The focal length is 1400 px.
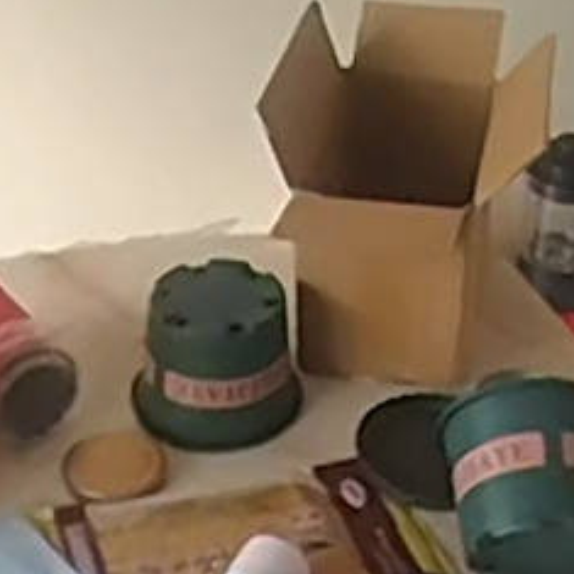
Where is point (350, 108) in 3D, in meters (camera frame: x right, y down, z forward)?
(0.061, -0.171, 1.335)

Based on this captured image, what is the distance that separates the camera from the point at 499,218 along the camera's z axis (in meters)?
2.320

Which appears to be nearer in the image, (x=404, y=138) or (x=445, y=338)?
(x=445, y=338)

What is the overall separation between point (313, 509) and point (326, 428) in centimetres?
12.6

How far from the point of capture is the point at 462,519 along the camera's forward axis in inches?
40.58

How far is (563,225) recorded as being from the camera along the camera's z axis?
2348mm

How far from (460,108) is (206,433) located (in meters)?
0.386

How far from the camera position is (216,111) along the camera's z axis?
2.401 metres

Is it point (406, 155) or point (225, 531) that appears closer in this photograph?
point (225, 531)

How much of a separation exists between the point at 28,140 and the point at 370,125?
113.6 centimetres

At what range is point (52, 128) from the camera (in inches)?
92.66

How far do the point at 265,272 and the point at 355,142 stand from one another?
22.0cm

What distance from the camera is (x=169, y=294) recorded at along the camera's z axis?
114.4cm

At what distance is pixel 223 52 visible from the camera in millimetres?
2338

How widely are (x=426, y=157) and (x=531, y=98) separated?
18.2cm

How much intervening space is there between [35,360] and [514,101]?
0.466 m

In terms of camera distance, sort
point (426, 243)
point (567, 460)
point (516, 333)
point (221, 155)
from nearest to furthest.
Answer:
1. point (567, 460)
2. point (426, 243)
3. point (516, 333)
4. point (221, 155)

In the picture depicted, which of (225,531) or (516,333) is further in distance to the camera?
(516,333)

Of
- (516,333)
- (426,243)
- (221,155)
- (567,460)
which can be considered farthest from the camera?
(221,155)

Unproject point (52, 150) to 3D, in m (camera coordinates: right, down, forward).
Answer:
(-0.393, -0.231, 2.381)

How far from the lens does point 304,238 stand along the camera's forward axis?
114.9cm

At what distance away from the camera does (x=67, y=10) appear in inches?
86.57

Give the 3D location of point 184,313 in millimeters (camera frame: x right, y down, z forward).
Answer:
(-80, 20, 1112)
